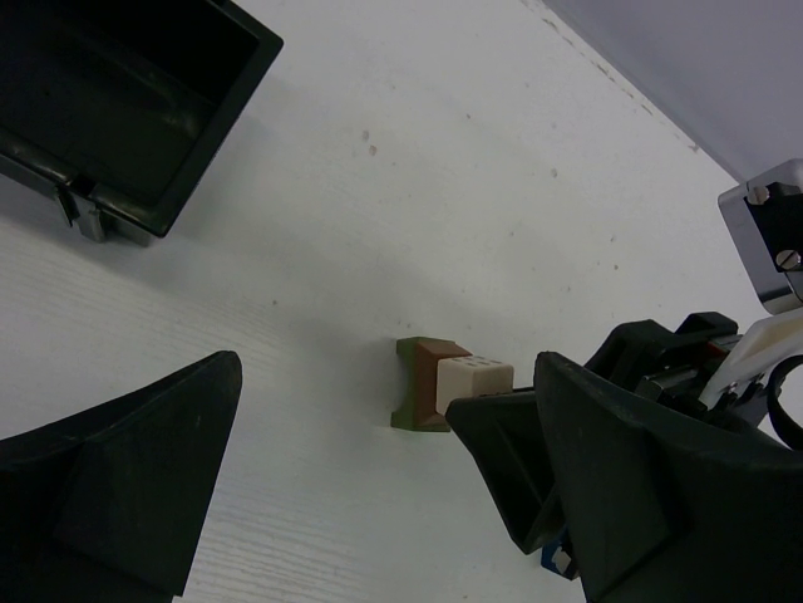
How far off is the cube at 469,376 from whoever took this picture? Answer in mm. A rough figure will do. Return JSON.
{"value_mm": 254}
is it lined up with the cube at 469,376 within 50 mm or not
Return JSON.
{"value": false}
